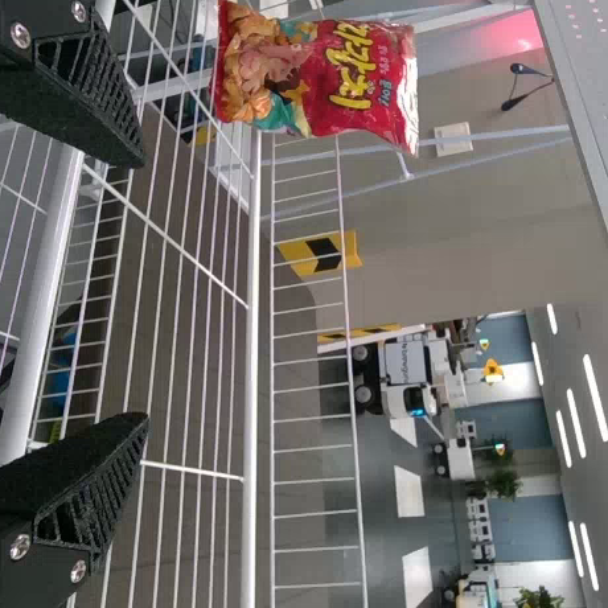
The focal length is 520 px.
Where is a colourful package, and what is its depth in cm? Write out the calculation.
Position in the image: (324, 78)
Endpoints: (218, 59), (415, 90)
Apparent size = √((415 − 218)² + (90 − 59)²) = 199 px
True size ≈ 20.9 cm
Distance = focal length × true size ÷ apparent size = 520 × 20.9 ÷ 199 = 54.6 cm
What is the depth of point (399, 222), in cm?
170.4
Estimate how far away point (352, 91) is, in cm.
52.7
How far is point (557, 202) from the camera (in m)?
1.574
